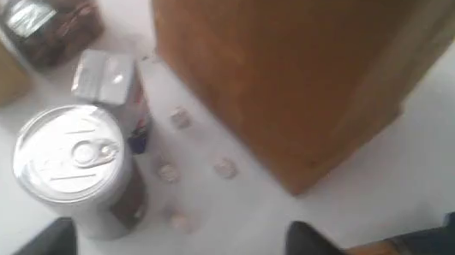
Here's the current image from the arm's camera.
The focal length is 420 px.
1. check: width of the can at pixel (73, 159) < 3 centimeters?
No
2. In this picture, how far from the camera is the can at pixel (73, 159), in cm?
25.8
